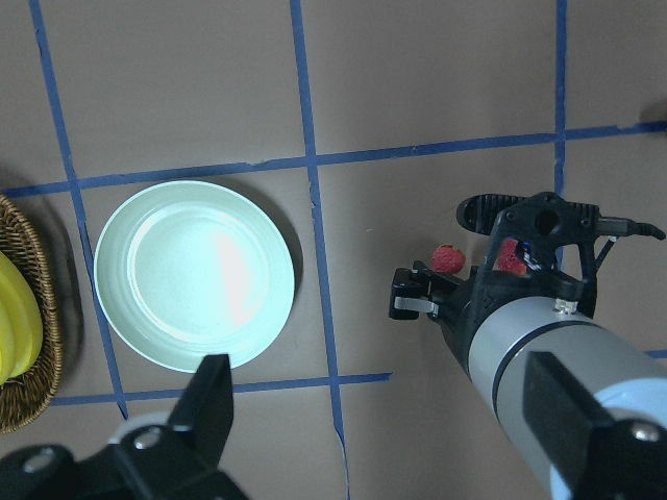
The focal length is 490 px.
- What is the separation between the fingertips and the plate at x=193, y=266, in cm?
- approx. 37.2 centimeters
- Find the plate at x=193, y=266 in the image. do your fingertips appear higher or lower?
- lower
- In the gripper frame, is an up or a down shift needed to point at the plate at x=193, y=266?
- down
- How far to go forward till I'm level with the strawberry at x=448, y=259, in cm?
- approx. 31.8 centimeters
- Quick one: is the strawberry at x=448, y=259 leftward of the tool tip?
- no
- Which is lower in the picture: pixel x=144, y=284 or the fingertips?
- the fingertips
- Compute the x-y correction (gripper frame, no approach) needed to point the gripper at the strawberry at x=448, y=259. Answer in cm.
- right: 8.5 centimeters, down: 3.8 centimeters
